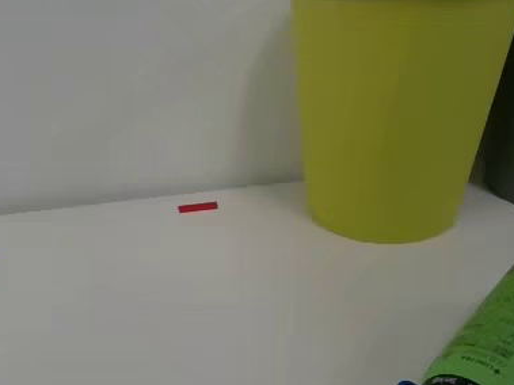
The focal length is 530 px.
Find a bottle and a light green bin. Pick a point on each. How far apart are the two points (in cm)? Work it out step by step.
Bottle: pixel (495, 350), depth ≈ 30.5 cm
Light green bin: pixel (399, 128), depth ≈ 45.3 cm
Offset across the image ≈ 16.2 cm
Depth offset = 45.3 - 30.5 = 14.8 cm
Total distance = sqrt(offset across the image^2 + depth offset^2) = sqrt(16.2^2 + 14.8^2) = 21.9 cm
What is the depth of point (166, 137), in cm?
62.8
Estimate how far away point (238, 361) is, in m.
0.396
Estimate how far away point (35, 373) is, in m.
0.401
